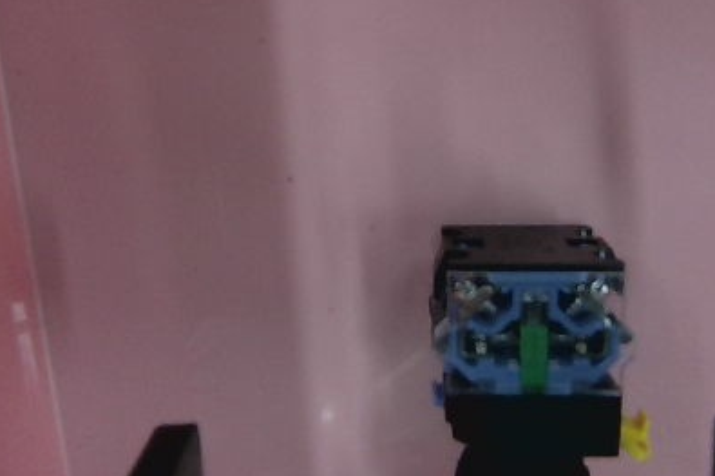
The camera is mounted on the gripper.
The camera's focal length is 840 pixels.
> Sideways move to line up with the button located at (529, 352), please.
My estimate is 1.4 cm to the right.
